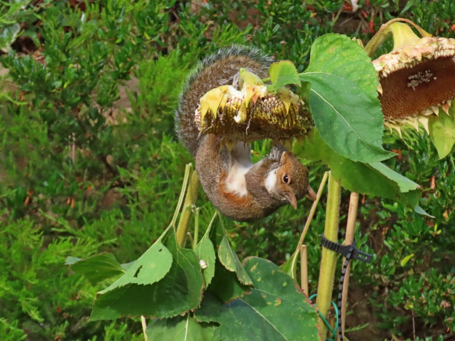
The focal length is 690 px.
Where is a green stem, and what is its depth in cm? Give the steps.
Pixel: (187, 209)
Endpoints: (180, 247), (196, 172)
Span in the image = sqrt((196 - 180)^2 + (247 - 172)^2) = 77 px
Physical span: about 13.3 cm
Distance = focal length * physical span / span in the image = 690 * 13.3 / 77 = 119.2 cm
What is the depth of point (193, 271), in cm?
112.7
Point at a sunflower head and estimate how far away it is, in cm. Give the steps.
Pixel: (252, 113)
Endpoints: (196, 111), (310, 116)
Span in the image = sqrt((310 - 196)^2 + (116 - 111)^2) = 114 px
Physical span: about 15.2 cm
Distance = focal length * physical span / span in the image = 690 * 15.2 / 114 = 92.0 cm
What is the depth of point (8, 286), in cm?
168.2
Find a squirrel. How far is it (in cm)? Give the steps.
Pixel: (236, 163)
Endpoints: (204, 60), (264, 217)
Span in the image = sqrt((264 - 204)^2 + (217 - 60)^2) = 168 px
Physical span: about 30.2 cm
Distance = focal length * physical span / span in the image = 690 * 30.2 / 168 = 124.0 cm
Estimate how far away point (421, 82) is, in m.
1.08
